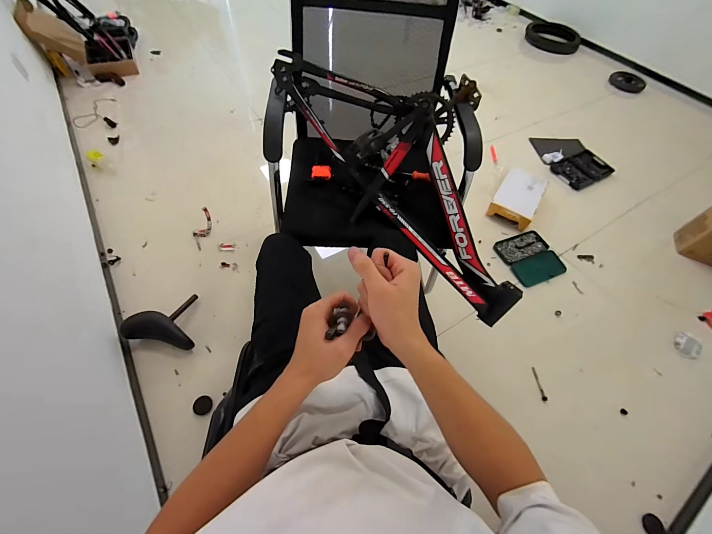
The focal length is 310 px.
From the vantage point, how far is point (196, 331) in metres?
1.07

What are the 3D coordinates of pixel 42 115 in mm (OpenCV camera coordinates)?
(-1383, -670, 1353)

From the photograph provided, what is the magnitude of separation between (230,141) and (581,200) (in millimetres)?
1774

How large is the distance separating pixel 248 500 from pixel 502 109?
2.72 meters

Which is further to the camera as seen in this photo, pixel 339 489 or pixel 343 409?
pixel 343 409

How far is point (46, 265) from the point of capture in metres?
0.84

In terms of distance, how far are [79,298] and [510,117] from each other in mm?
2425

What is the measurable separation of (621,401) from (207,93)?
247.7 cm

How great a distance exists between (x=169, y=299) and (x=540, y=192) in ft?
5.54

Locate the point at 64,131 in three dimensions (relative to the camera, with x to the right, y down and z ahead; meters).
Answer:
(-1.388, -0.644, 1.463)

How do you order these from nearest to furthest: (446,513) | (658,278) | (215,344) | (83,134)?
1. (446,513)
2. (215,344)
3. (658,278)
4. (83,134)

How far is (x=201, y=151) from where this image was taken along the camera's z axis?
154.0 cm

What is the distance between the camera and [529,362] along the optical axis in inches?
43.49

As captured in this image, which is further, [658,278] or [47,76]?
[47,76]

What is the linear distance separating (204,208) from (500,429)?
54.97 inches

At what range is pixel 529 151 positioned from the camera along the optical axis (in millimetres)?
1753

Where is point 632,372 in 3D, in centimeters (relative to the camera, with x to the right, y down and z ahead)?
(98.7, 37.8, 109.0)

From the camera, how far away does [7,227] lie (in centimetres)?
78.8

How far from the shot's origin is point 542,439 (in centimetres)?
101.7

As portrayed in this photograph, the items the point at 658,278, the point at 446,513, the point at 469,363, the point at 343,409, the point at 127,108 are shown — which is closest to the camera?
the point at 446,513

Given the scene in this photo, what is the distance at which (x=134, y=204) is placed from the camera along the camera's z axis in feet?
4.41

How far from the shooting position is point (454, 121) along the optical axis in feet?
2.62

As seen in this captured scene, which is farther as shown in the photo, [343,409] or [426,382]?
[343,409]
